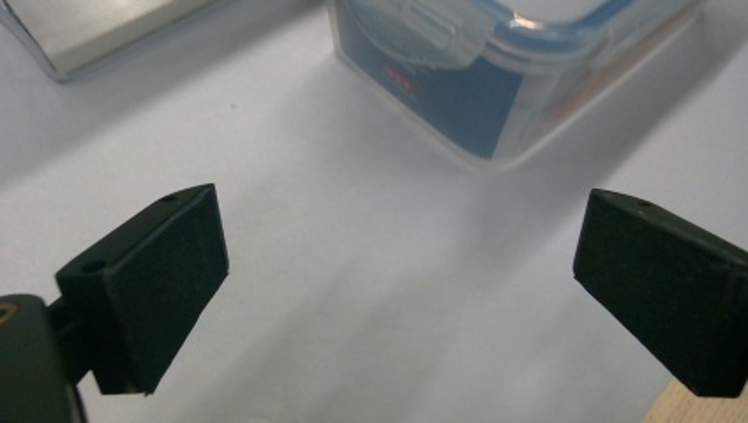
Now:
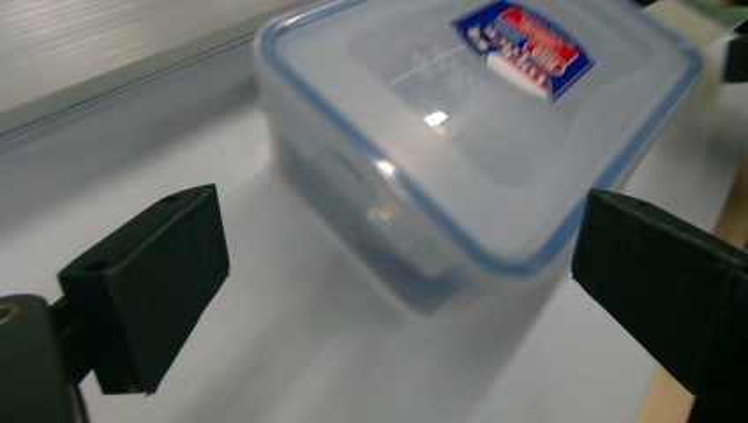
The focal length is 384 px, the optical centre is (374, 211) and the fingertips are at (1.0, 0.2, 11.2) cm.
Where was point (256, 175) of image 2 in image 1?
[323, 61]
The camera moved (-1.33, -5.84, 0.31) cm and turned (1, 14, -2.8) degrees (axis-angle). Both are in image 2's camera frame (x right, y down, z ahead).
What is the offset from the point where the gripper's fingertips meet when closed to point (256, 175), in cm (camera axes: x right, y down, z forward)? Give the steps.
In image 1: (323, 61)
Lens distortion: small
With the camera's turn undone = (323, 61) rotated by (-1, -14, 2.8) degrees = (231, 55)
Parallax in y = 55 - 175 = -120 px
Pixels from centre = 55 - 211 = -156 px
Depth = (focal length * move down - pixels from centre * move ahead) / parallax = (384 * (-5.84) - (-156) * 0.31) / (-120) = (-2242.56 - (-48.36)) / (-120) = -2194.2 / (-120) = 18.3 cm
Right of the camera = (x - centre x) * depth / focal length = (256 - 374) * 18.3 / 384 = -5.6 cm
Down from the camera = (y - centre y) * depth / focal length = (175 - 211) * 18.3 / 384 = -1.7 cm
Offset = (right, down, depth) - fingertips = (-5.6, -1.7, 18.3) - (1.0, 0.2, 11.2) = (-6.6, -1.9, 7.1) cm
Between the fingers? no
